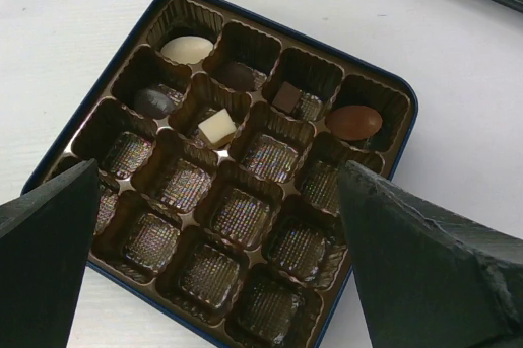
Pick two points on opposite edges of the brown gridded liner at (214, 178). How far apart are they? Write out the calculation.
Real size ≈ 17.9 cm
Opposite edges: (161, 306), (277, 32)
Apparent size = sqrt((277 - 161)^2 + (306 - 32)^2) = 298 px
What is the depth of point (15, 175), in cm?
31.7
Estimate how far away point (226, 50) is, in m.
0.31
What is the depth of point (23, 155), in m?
0.32
